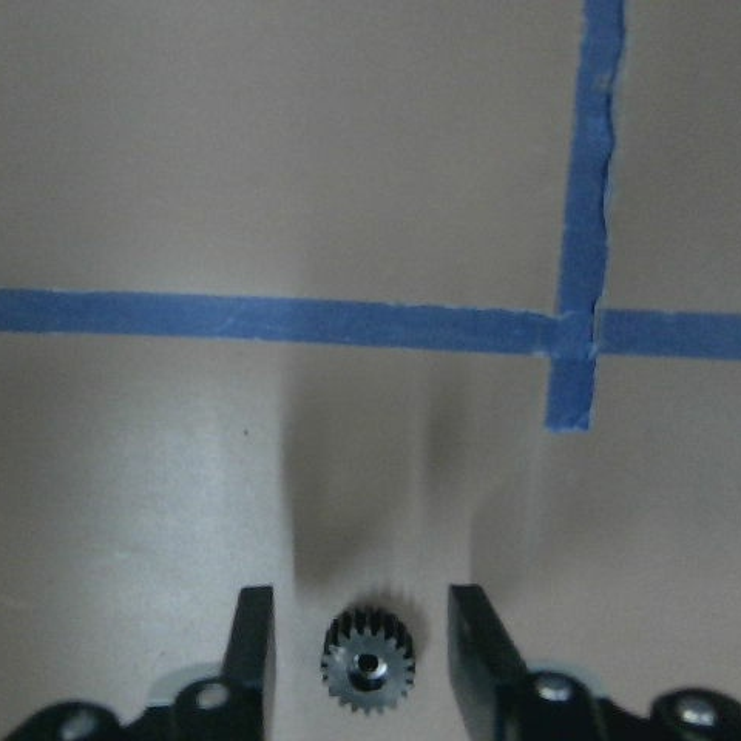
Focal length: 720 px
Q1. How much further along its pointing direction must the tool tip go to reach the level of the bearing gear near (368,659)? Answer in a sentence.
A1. Along the tool axis, the bearing gear near (368,659) sits beyond the tool tip by 7 mm.

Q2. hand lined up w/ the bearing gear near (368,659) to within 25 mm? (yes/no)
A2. yes

